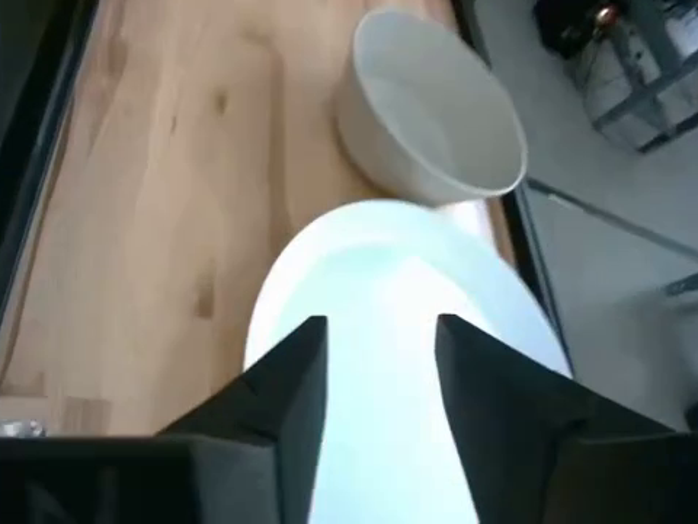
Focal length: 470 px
Input: Report the depth value at point (428, 334). [m] Just the number.
Output: 0.34
Input: Point (643, 73) vs the white plate at (393, 320): is the first one farther from the camera?
Output: yes
Input: From where this photo was taken, how far away is point (586, 229) in m? Just the number.
Output: 2.58
Input: Is it point (543, 198) or point (105, 200) that's closer to the camera?
Output: point (105, 200)
Input: Depth reading at point (687, 325) in m? Just the number.
Output: 2.76
Input: What's the distance from my viewpoint to point (671, 77) in m? Just the number.
Output: 2.92
Input: how far is it point (671, 77) to the white plate at (393, 320)
[m] Just the number.
Output: 3.47
